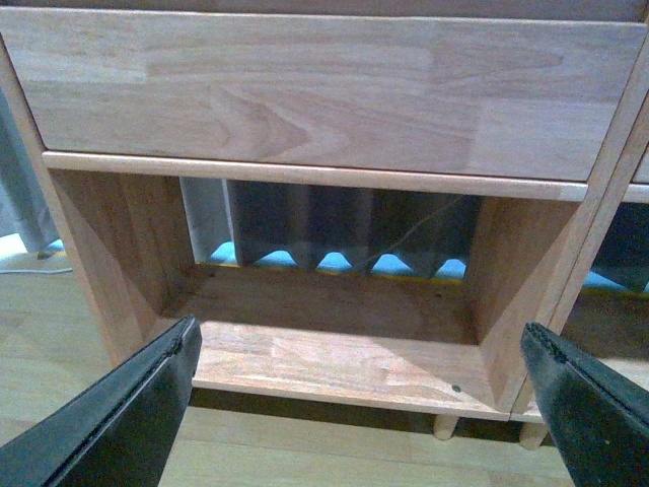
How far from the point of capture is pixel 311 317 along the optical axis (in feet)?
2.40

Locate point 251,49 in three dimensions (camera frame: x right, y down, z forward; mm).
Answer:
(-63, -172, 348)

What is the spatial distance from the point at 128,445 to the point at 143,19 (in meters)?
0.38

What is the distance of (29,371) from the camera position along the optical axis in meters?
0.82

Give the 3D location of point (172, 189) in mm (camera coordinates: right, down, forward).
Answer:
(-264, -104, 703)

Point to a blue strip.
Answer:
(335, 262)

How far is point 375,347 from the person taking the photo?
2.188 ft

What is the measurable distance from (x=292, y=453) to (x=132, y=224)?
445 mm

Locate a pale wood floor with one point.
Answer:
[61,305]

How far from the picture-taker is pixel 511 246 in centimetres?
52.9

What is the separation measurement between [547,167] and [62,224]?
1.724ft

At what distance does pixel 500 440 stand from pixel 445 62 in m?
0.64

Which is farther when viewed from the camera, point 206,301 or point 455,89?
point 206,301

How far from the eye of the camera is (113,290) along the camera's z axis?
559 millimetres

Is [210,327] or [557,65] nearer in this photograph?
[557,65]

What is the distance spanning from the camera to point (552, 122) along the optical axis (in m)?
0.35

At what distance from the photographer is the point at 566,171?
36.8cm

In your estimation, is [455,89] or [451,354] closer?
[455,89]

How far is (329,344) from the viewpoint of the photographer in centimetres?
67.2
